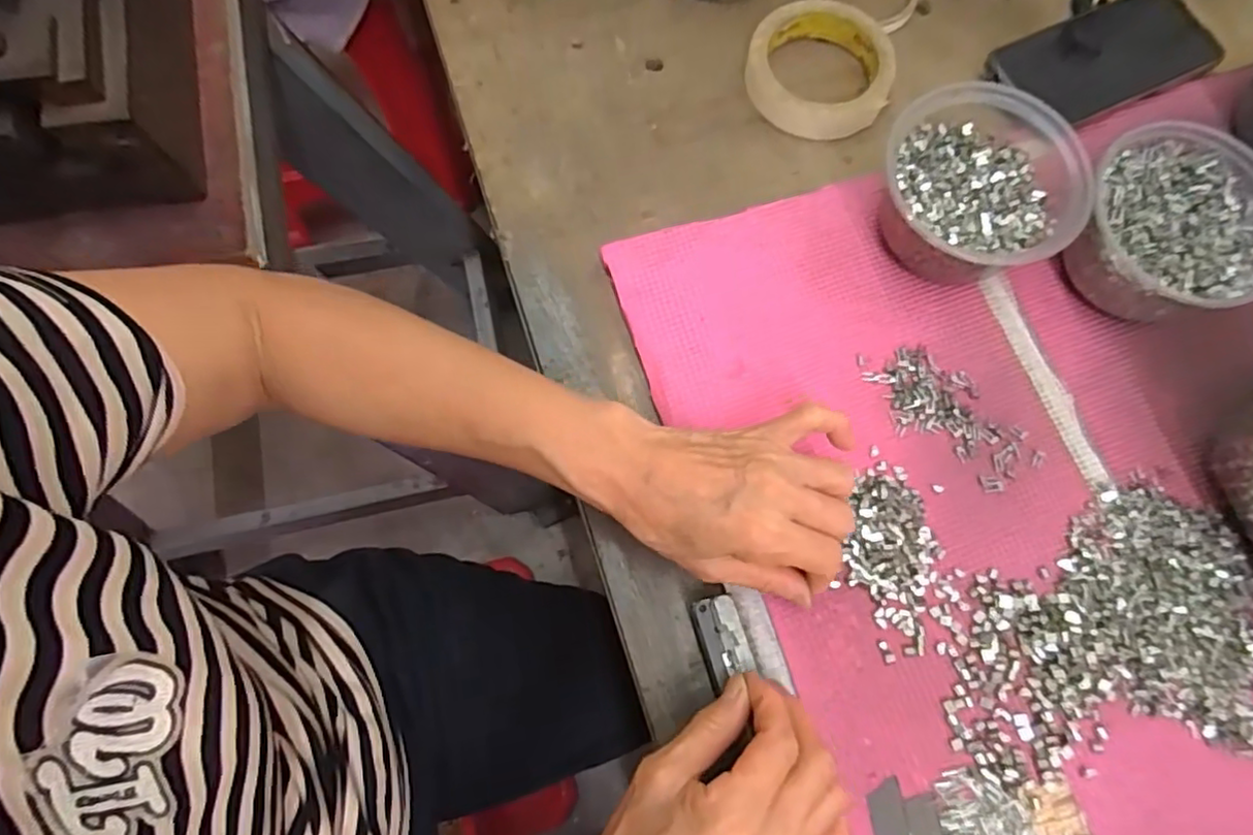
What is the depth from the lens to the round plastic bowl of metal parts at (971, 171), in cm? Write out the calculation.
Edge pixels: (883, 185), (1093, 185)
Physical size parallel to the image plane ≈ 12.7 cm
Apparent size = 1093 - 883 = 210 px
Focal length ≈ 660 px
Depth = focal length · physical size / apparent size = 660 · 12.7 / 210 = 39.9 cm
